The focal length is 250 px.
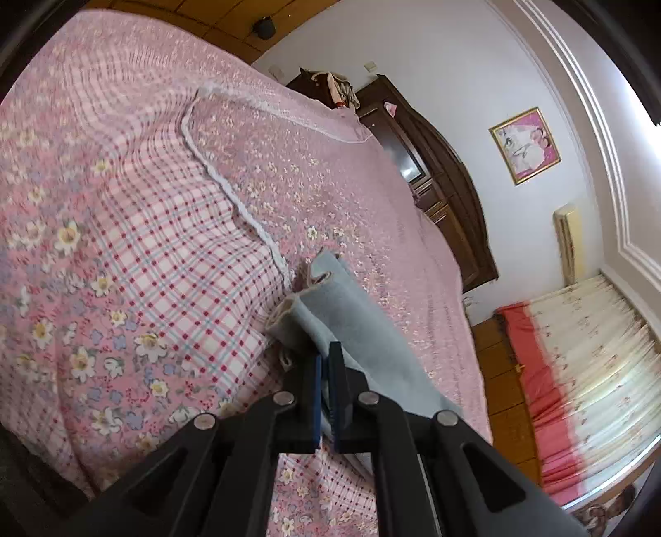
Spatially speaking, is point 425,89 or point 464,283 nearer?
point 425,89

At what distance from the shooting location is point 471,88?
1338 millimetres

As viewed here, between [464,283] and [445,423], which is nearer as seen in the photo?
[445,423]

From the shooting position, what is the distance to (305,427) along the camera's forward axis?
7.0 centimetres

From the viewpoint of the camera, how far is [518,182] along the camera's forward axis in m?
1.604

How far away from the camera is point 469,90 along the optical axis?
4.436ft

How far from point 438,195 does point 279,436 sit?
2.153 m

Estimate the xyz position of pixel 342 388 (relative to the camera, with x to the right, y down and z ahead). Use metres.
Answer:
(0.008, 0.039, 0.086)

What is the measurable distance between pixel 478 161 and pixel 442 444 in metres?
2.299

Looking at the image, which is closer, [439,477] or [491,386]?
[439,477]

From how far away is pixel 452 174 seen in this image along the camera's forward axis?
1.716 meters

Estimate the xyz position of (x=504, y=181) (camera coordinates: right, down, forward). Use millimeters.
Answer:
(1609, -863, 1652)

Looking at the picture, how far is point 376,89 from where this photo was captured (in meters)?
1.515

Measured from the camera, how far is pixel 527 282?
2066 mm

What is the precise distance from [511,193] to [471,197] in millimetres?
447

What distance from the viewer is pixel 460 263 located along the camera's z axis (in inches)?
81.75

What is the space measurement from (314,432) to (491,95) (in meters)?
2.462
